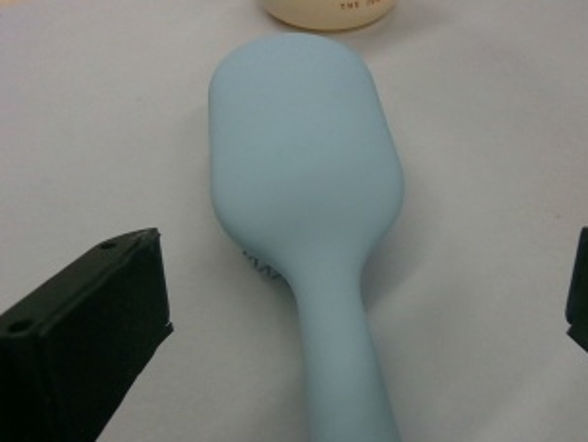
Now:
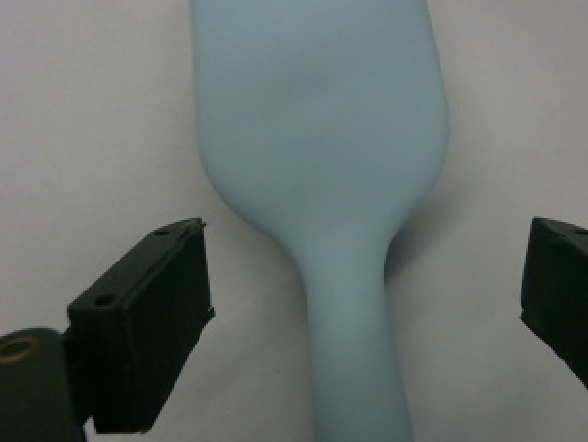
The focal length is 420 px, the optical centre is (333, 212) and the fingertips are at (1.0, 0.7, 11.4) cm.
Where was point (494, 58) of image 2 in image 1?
[437, 148]
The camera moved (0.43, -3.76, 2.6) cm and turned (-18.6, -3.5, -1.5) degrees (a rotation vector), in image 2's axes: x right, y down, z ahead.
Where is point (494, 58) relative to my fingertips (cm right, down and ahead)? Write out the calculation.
Match in image 1: (437, 148)
Lens distortion: small
Corrected for the turn = (437, 148) rotated by (18.6, 3.5, 1.5) degrees = (482, -4)
Parallax in y = -4 - 58 = -62 px
Pixels from centre = -4 - 212 = -216 px
Depth = (focal length * move down - pixels from centre * move ahead) / parallax = (420 * (-3.76) - (-216) * 2.6) / (-62) = (-1579.2 - (-561.6)) / (-62) = -1017.6 / (-62) = 16.4 cm
Right of the camera = (x - centre x) * depth / focal length = (494 - 333) * 16.4 / 420 = 6.3 cm
Down from the camera = (y - centre y) * depth / focal length = (58 - 212) * 16.4 / 420 = -6.0 cm
Offset = (right, down, depth) - fingertips = (6.3, -6.0, 16.4) - (1.0, 0.7, 11.4) = (5.3, -6.7, 5.0) cm
If I closed now, would that point be between the fingertips? no
